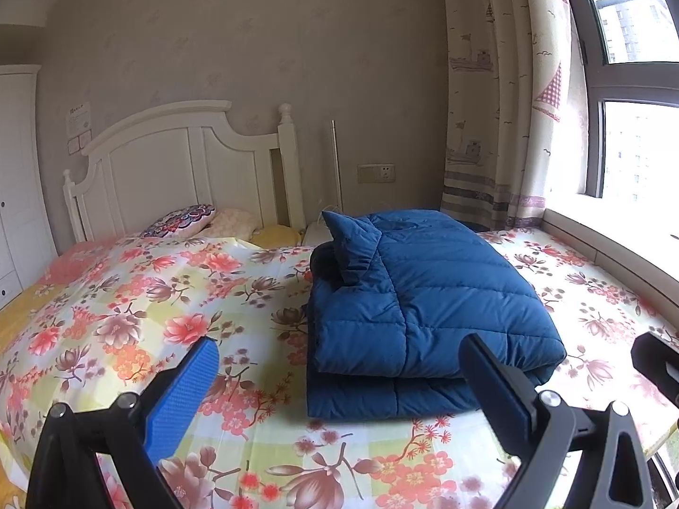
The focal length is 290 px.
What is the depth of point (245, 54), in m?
1.08
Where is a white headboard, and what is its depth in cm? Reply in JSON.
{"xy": [168, 158], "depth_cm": 122.6}
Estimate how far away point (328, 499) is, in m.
0.17
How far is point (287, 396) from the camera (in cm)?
27.6
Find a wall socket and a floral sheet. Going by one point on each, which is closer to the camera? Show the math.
Wall socket: at (370, 172), depth ≈ 132.2 cm
Floral sheet: at (260, 475), depth ≈ 18.8 cm
Depths: 18.8 < 132.2
Closer to the camera: floral sheet
